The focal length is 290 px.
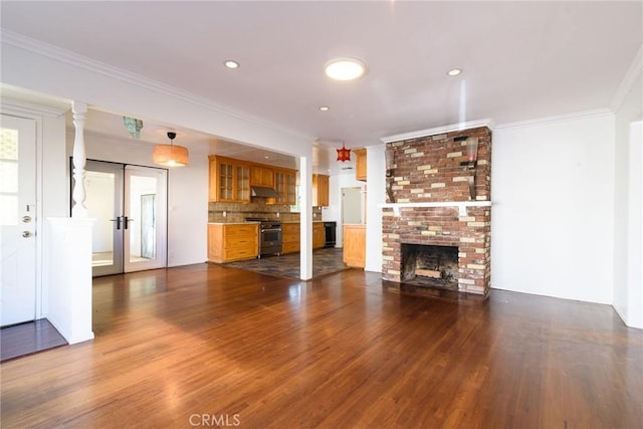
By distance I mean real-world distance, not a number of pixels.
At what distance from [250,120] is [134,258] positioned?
3849 mm

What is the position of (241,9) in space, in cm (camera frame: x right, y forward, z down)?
(-53, 193, -135)

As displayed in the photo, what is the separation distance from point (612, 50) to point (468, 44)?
1229mm

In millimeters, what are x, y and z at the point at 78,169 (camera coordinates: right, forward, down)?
(-2239, 2695, -417)

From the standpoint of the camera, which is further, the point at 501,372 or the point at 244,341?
the point at 244,341

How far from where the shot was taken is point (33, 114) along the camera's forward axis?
3.19m

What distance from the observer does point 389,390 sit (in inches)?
76.2

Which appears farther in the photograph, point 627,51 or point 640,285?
point 640,285

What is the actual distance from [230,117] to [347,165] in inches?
188

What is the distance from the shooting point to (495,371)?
2168mm

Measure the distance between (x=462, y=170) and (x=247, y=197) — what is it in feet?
16.5

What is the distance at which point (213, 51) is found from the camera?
2422 millimetres

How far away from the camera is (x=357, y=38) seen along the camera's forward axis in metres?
2.23

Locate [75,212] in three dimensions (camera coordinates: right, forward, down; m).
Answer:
(-2.25, 2.67, -0.02)

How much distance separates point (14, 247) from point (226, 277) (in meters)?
2.77

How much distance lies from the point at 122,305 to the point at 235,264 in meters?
2.97

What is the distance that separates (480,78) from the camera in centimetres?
288

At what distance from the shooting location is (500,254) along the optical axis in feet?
14.7

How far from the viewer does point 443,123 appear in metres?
4.26

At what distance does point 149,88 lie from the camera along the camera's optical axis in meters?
2.98

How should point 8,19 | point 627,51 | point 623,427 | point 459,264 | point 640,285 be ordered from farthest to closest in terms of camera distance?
1. point 459,264
2. point 640,285
3. point 627,51
4. point 8,19
5. point 623,427

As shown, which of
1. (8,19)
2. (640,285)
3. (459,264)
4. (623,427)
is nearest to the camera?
(623,427)

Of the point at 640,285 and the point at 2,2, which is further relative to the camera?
the point at 640,285
